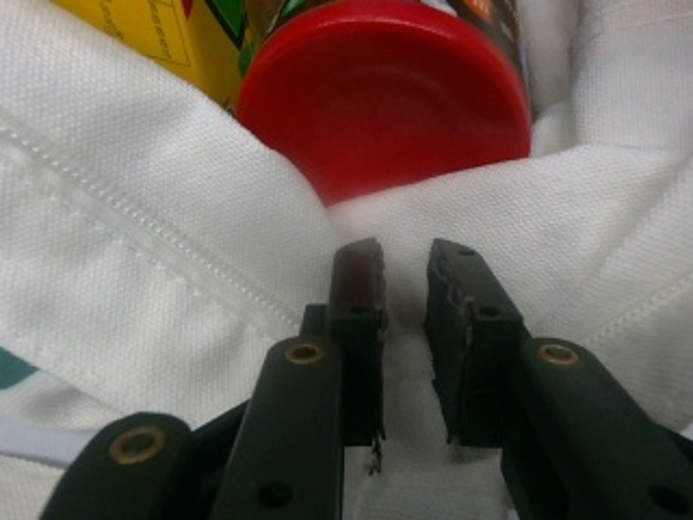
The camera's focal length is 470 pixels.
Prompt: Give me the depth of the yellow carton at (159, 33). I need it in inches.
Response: 4.1 in from the camera.

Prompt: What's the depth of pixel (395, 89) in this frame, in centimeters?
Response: 9.6 cm, roughly.

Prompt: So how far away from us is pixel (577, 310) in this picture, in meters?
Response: 0.098 m or so.

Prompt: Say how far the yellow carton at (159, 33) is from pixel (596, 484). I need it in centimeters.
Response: Around 11.4 cm, point to point.

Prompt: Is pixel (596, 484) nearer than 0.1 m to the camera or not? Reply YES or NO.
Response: YES

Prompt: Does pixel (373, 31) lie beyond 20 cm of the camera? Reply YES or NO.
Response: NO

